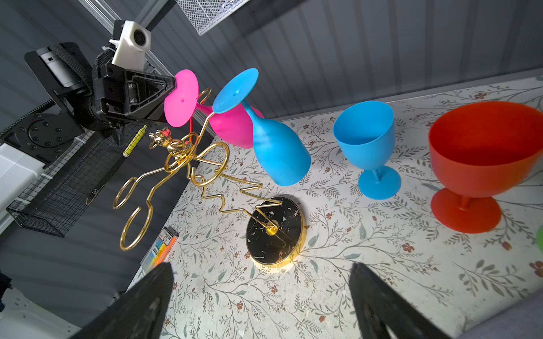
1. In a horizontally flipped copy of this photo, which side of the blue goblet @ (364, 134) would the red goblet @ (485, 138) be on: right or left?
left
2. Suppose this picture is shown in an ordinary, unmirrored preview. Does the red goblet @ (485, 138) appear on the left or right side of the blue goblet @ (364, 134)?
right
3. Assuming identical actual sizes, which would cover fewer pixels: the blue goblet @ (364, 134) or the red goblet @ (485, 138)?
the blue goblet
